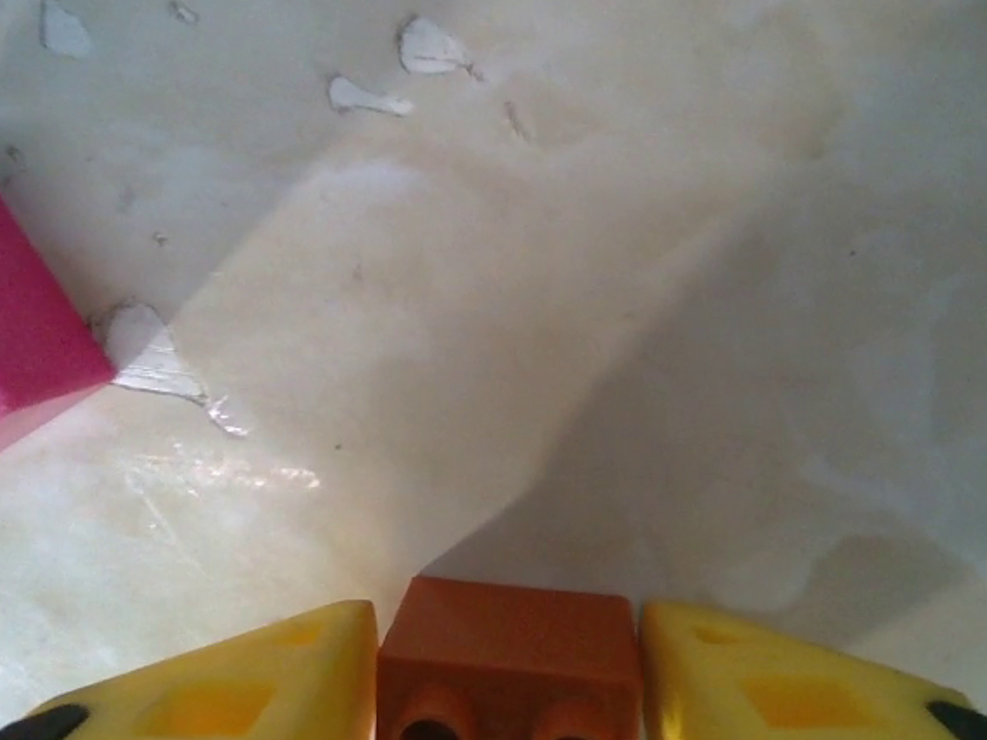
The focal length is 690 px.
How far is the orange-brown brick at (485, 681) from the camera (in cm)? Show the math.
True span ≈ 3.1 cm
Opposite edges: (377, 679), (642, 685)
Span in the image = √((642 - 377)² + (685 - 679)²) = 265 px
Depth = focal length × true span / span in the image = 690 × 3.1 / 265 = 8.1 cm
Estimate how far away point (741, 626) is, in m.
0.081
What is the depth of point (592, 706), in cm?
7.8
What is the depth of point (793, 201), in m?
0.080
